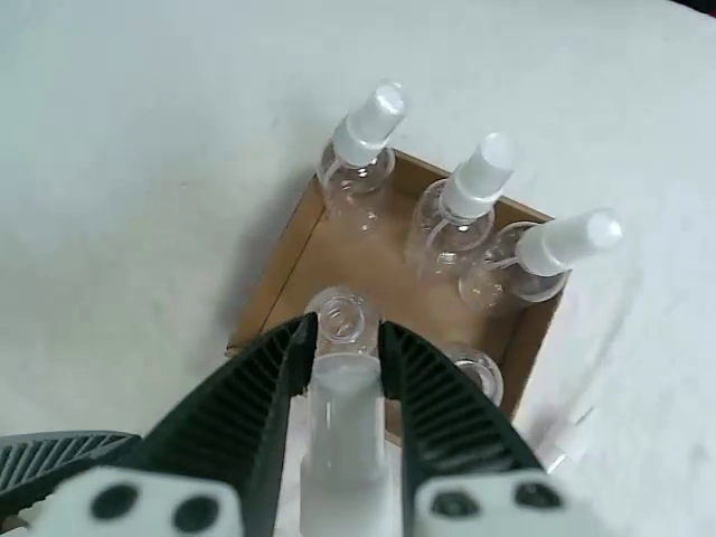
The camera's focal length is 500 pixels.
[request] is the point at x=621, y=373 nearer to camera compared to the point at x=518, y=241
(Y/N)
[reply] N
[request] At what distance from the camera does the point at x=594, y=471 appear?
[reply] 0.328 metres
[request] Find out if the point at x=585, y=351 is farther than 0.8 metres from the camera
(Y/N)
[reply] N
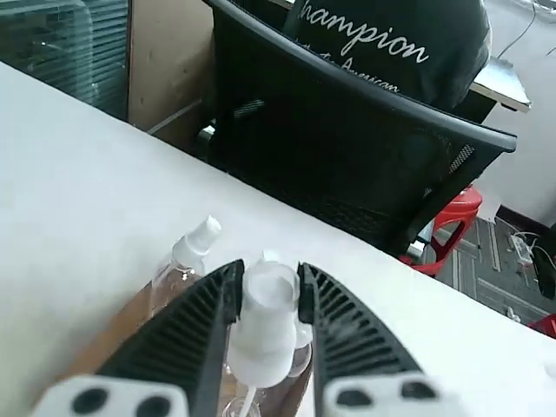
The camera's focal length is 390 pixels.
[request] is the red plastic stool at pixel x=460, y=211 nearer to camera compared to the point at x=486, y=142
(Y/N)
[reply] N
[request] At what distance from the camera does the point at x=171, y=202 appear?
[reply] 0.515 metres
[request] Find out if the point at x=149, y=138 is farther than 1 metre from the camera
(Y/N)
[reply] N
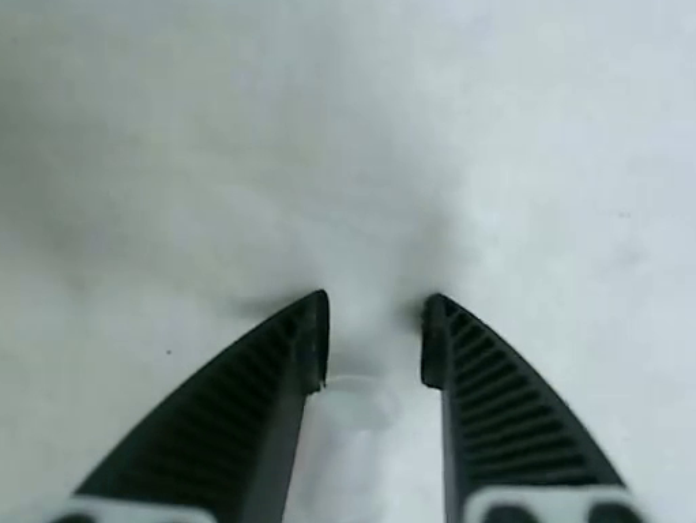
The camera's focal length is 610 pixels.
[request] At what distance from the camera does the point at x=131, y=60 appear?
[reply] 0.128 metres
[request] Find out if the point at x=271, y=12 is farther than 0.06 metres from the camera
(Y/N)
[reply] Y
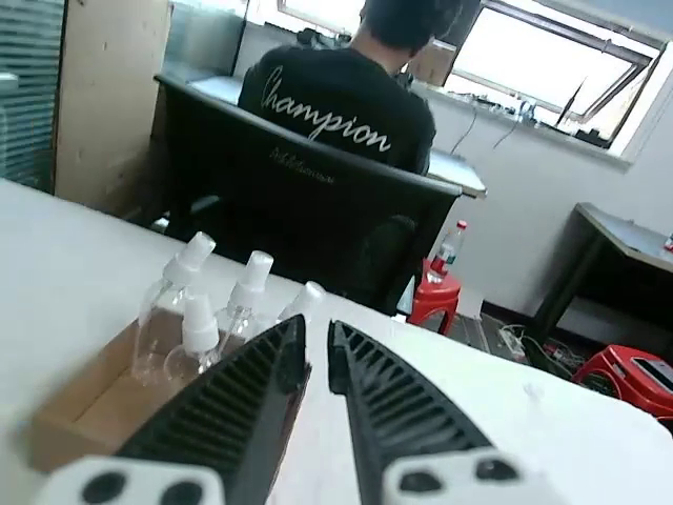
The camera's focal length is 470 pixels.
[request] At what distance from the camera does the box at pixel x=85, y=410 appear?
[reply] 0.379 metres
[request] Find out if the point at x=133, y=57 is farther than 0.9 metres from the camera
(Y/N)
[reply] Y
